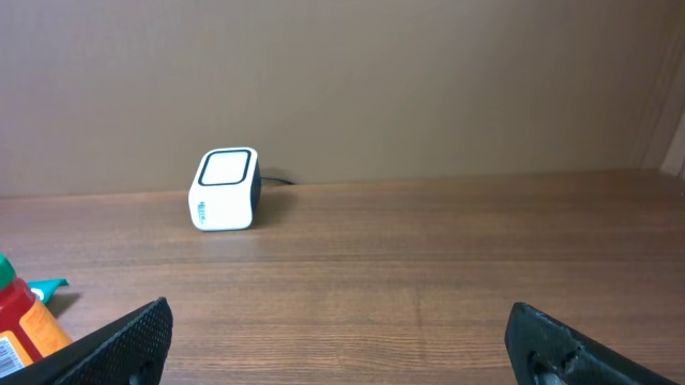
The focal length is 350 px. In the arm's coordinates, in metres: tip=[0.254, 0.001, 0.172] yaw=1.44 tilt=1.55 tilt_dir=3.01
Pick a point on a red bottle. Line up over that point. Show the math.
Red bottle: at (34, 337)
Where the gripper would land: below the image
Offset right in the image: about -0.180 m
Offset up in the image: about 0.070 m
Image right, in the arm's axes = (cos(yaw), sin(yaw)) = (cos(1.44), sin(1.44)) = (0.130, 0.991)
Image up, in the arm's axes = (-sin(yaw), cos(yaw)) = (-0.991, 0.130)
Move = offset right * image right + offset up * image up = -0.180 * (0.130, 0.991) + 0.070 * (-0.991, 0.130) = (-0.093, -0.169) m
Goal = tip + move = (0.254, 0.001) + (-0.093, -0.169) = (0.161, -0.168) m
Distance to move = sqrt((-0.093)^2 + (-0.169)^2) = 0.193 m
Lined up before moving (within 0.02 m)? 0.193 >= 0.02, so no
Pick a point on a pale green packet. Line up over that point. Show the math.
Pale green packet: at (44, 288)
Where the gripper would land: below the image
Offset right in the image: about -0.333 m
Offset up in the image: about 0.219 m
Image right, in the arm's axes = (cos(yaw), sin(yaw)) = (cos(1.44), sin(1.44)) = (0.130, 0.991)
Image up, in the arm's axes = (-sin(yaw), cos(yaw)) = (-0.991, 0.130)
Move = offset right * image right + offset up * image up = -0.333 * (0.130, 0.991) + 0.219 * (-0.991, 0.130) = (-0.260, -0.302) m
Goal = tip + move = (0.254, 0.001) + (-0.260, -0.302) = (-0.006, -0.301) m
Distance to move = sqrt((-0.260)^2 + (-0.302)^2) = 0.399 m
Lined up before moving (within 0.02 m)? 0.399 >= 0.02, so no
